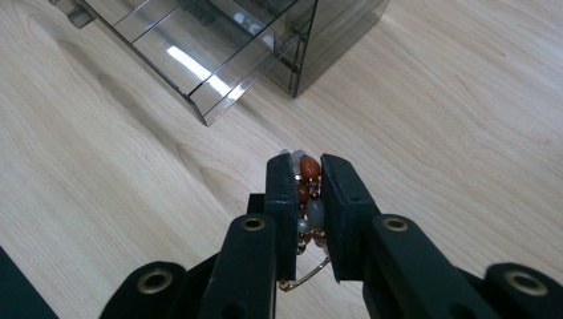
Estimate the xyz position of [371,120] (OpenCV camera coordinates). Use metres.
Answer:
(0.078, -0.034, 0.251)

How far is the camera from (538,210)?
0.765ft

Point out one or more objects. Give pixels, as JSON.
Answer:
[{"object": "beaded bracelet", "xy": [307, 190]}]

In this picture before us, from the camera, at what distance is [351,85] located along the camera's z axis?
10.30 inches

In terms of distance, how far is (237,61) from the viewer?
0.509 ft

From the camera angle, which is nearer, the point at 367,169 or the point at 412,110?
the point at 367,169

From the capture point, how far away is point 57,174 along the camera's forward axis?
0.718 ft

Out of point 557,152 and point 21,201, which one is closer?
point 21,201

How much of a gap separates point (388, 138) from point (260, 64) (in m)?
0.13

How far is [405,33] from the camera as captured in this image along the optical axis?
28.7 cm

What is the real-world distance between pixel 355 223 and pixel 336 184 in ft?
0.05

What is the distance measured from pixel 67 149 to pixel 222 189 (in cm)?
12.7

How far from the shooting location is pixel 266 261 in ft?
0.19

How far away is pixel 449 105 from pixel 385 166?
90mm

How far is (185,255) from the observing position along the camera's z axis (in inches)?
8.08

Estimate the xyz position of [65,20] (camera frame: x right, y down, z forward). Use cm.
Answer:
(-20.1, -12.9, 26.7)

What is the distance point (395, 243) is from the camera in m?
0.06
